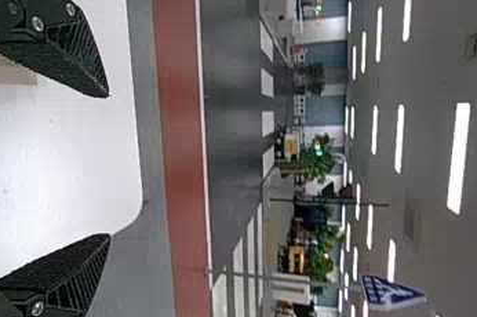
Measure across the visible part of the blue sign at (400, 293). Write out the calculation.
True size ~ 48.1 cm
Endpoints: (364, 293), (422, 293)
Size in pixels = 422 - 364 = 58 px
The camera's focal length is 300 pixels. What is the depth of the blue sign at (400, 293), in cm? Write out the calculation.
Distance = focal length * true size / size in pixels = 300 * 48.1 / 58 = 248.8 cm
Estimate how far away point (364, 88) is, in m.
9.59
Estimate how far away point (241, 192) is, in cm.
478.8
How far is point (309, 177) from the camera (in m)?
8.64
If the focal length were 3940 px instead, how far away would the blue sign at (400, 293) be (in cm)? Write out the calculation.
Distance = focal length * true size / size in pixels = 3940 * 48.1 / 58 = 3267.5 cm
